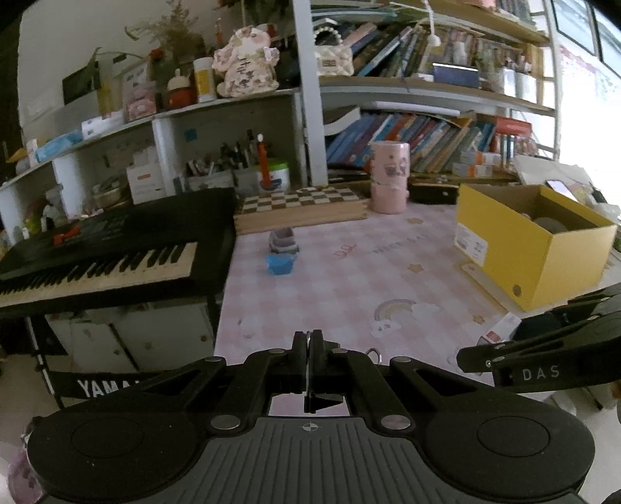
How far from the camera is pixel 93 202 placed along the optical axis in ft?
2.48

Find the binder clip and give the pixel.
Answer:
(373, 354)

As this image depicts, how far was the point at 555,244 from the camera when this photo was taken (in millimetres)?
261

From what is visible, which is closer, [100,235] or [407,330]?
[407,330]

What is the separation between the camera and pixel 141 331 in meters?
0.94

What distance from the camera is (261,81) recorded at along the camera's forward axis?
0.57m

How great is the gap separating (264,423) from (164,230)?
61.4 centimetres

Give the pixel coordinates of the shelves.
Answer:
[427, 93]

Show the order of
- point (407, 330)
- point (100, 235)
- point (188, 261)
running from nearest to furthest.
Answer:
point (407, 330), point (188, 261), point (100, 235)

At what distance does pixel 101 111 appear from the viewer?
68.8 cm

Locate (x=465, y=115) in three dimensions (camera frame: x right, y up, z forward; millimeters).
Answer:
(523, 520, 793)

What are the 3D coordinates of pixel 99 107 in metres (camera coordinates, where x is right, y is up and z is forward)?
(-0.731, 0.548, 0.679)

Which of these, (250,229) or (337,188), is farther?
(337,188)

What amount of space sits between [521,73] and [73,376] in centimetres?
182.4

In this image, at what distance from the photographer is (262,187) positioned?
0.76 meters

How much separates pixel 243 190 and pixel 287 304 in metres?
0.57

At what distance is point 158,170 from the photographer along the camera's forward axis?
0.72m

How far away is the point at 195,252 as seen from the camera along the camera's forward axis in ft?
1.66

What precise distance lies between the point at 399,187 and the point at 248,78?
1.420 feet
